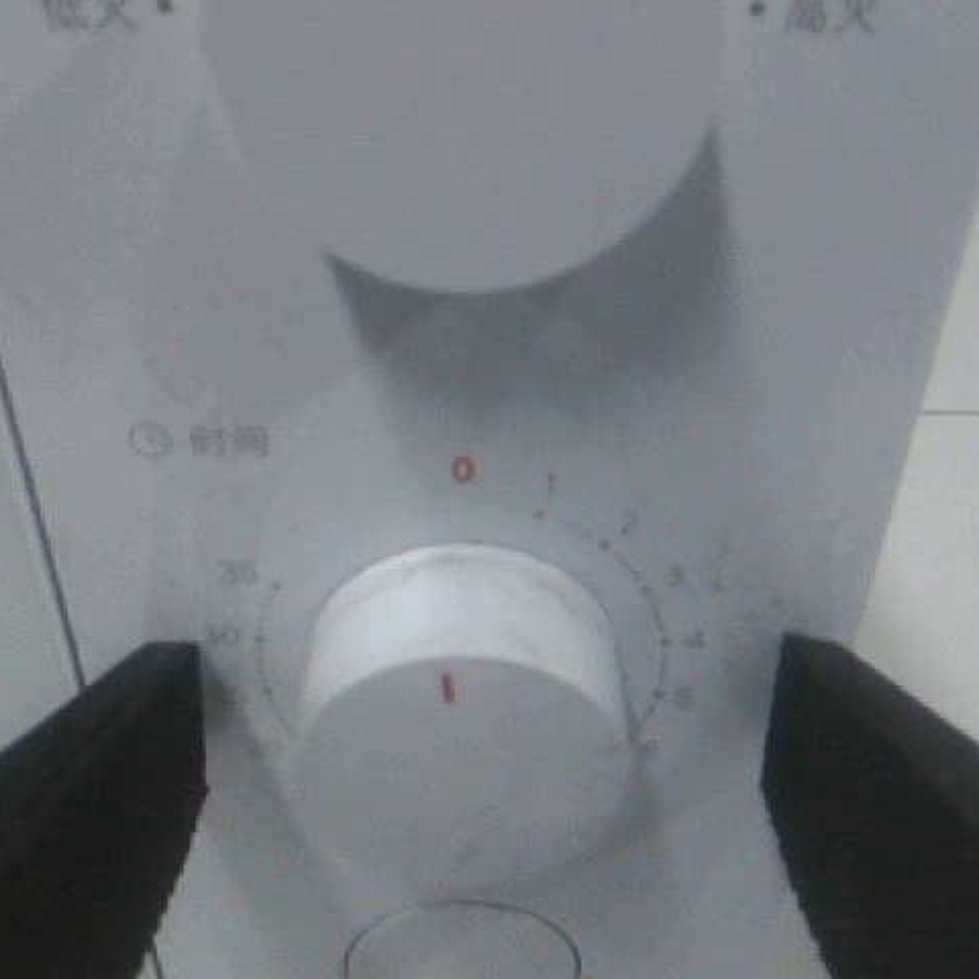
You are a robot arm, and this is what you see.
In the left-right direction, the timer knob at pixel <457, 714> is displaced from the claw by 0.3cm to the left.
